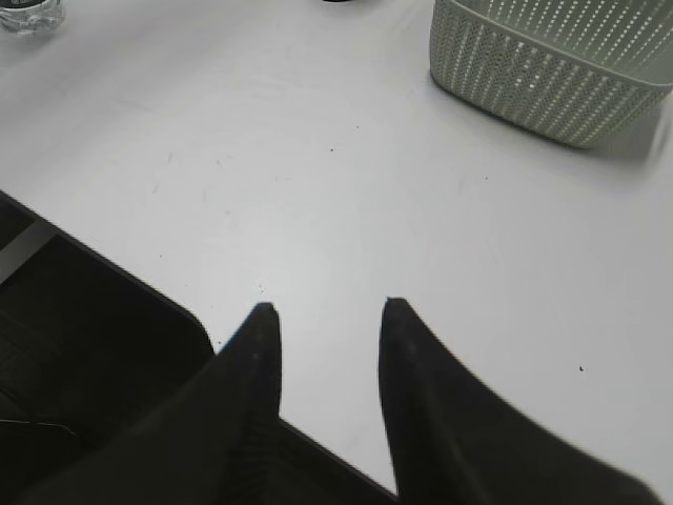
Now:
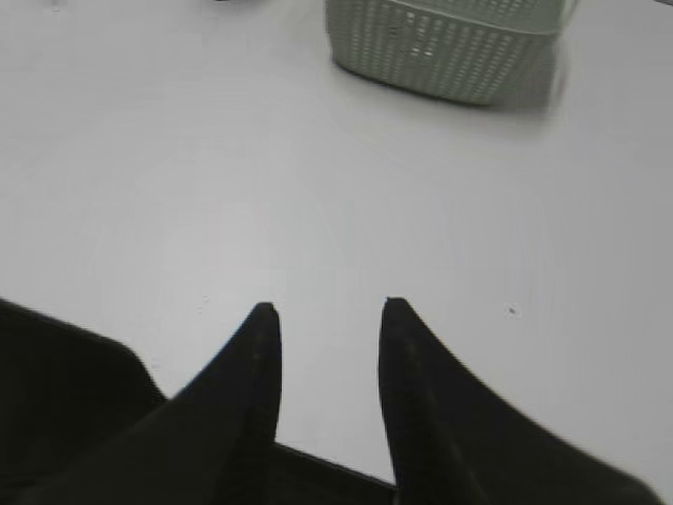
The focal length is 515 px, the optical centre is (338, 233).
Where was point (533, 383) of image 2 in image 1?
[583, 446]
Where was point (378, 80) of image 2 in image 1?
[473, 105]
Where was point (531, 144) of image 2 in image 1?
[624, 197]
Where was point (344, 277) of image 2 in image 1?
[404, 294]
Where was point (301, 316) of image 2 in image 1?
[355, 324]
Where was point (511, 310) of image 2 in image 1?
[573, 365]
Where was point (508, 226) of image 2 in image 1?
[584, 277]
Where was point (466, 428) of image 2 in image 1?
on the gripper
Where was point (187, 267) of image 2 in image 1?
[255, 254]
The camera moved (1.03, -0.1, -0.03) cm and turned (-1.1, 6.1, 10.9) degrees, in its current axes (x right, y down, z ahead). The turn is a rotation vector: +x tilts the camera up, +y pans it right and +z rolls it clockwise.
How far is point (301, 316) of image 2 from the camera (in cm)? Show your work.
In image 1: (355, 324)
Lens distortion: small
Corrected for the turn = (355, 324) rotated by (1.1, -6.1, -10.9) degrees = (316, 314)
Parallax in x = 316 − 301 = 15 px
Pixels from centre = 316 − 338 = -22 px
Depth = (focal length × move right − pixels from centre × move ahead) ÷ parallax = (515 × 1.03 − (-22) × (-0.03)) ÷ 15 = (530.45 − 0.66) ÷ 15 = 529.79 ÷ 15 = 35.3 cm
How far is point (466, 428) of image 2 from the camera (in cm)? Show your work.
In image 1: it moves with the camera, so can't triangulate
Estimated depth ≈ 7.1 cm
